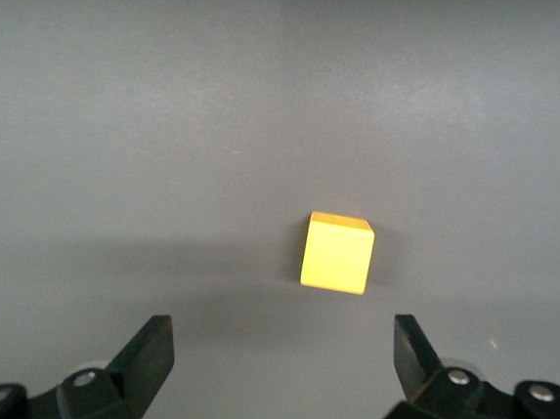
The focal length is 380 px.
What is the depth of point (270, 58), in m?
0.323
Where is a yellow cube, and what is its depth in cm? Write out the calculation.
Pixel: (337, 253)
Opposite edges: (304, 247), (371, 258)
Apparent span = √((371 − 304)² + (258 − 247)²) = 68 px
True span ≈ 5.0 cm
Depth = focal length × true span ÷ apparent span = 380 × 5.0 ÷ 68 = 27.9 cm
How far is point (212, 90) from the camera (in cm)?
32.7
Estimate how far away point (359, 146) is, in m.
0.326
